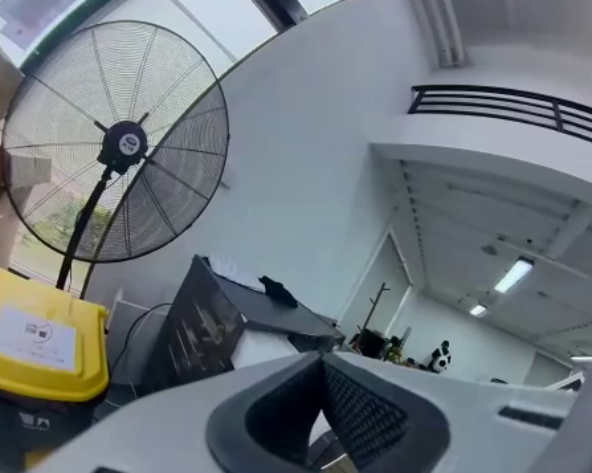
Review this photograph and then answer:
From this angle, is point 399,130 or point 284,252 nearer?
point 284,252

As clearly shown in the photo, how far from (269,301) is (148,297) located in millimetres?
703

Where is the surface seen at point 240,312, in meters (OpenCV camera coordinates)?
(-0.151, 0.197, 0.502)

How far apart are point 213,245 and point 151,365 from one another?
70.8 cm

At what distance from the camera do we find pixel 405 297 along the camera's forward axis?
5280mm

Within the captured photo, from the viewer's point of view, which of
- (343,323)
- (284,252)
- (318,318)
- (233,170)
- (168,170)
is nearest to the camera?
(168,170)

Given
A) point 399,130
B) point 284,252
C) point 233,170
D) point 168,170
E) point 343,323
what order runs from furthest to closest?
point 343,323 → point 399,130 → point 284,252 → point 233,170 → point 168,170

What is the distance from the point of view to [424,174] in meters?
2.12

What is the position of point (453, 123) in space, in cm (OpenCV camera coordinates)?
(135.6, -105.9, 135.2)

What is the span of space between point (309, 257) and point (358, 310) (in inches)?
62.07

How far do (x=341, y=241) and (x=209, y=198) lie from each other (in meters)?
1.42

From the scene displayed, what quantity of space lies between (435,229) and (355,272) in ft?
5.70

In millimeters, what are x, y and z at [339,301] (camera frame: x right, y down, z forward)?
(519, 782, 2269)

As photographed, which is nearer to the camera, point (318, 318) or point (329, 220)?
point (318, 318)

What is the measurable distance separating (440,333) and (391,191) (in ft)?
16.33

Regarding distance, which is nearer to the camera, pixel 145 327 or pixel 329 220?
pixel 145 327

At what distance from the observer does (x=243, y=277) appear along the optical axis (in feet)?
2.77

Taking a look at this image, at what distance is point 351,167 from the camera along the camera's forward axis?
178.0 cm

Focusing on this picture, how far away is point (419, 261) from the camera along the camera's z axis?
13.325 ft

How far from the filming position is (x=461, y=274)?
3.29 metres

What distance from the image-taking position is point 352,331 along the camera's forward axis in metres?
2.80

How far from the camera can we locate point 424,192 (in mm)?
2379

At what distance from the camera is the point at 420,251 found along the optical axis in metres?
3.74
